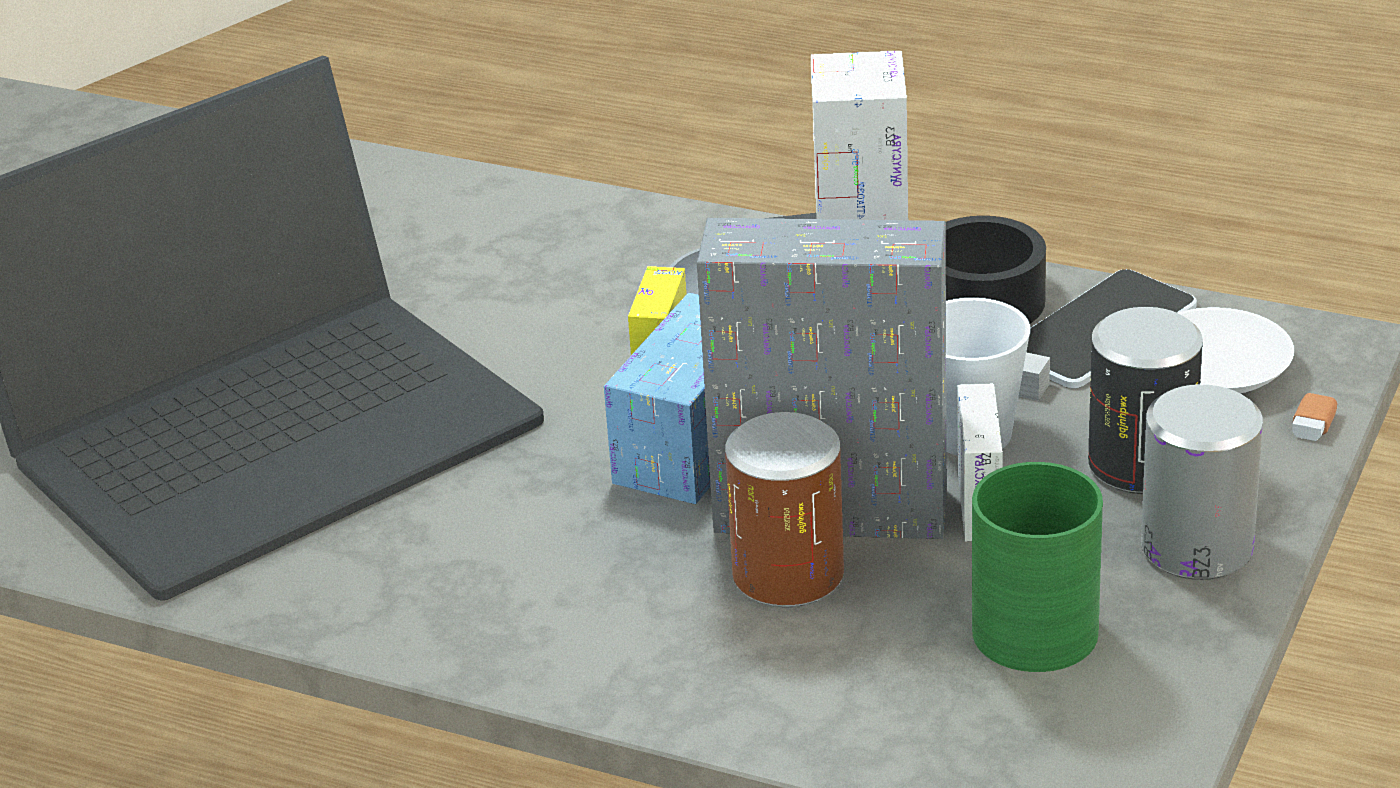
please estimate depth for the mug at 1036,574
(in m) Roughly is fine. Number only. 1.7
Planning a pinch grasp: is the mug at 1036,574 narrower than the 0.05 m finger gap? No
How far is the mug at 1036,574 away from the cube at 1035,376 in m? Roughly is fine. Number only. 0.3
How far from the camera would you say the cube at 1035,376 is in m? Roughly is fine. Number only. 2.0
